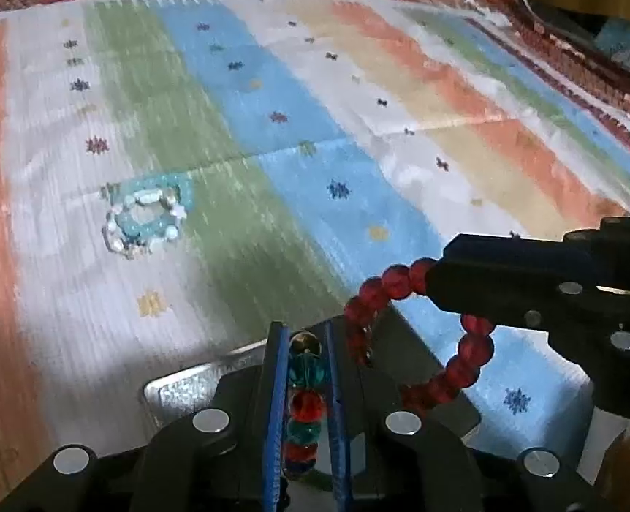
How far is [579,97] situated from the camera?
2.628ft

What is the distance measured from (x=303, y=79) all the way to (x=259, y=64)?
6.0cm

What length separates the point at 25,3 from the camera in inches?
19.94

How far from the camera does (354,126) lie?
0.480 meters

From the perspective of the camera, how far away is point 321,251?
353mm

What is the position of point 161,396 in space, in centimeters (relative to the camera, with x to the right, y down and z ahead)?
(-6.6, 6.2, 18.2)

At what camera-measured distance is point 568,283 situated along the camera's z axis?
114mm

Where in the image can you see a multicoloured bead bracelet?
[303,407]

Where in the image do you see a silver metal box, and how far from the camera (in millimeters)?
[188,389], 190 millimeters

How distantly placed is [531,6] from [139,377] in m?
1.416

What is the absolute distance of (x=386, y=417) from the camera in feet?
0.266

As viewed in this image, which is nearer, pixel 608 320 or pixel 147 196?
pixel 608 320

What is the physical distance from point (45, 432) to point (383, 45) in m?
0.689

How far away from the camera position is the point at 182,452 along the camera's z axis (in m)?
0.071

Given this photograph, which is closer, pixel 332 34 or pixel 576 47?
pixel 332 34

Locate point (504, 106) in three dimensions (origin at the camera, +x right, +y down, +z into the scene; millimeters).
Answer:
(303, -233, 640)

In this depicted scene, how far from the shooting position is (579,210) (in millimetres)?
495

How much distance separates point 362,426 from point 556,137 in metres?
0.692

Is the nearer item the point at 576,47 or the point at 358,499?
the point at 358,499
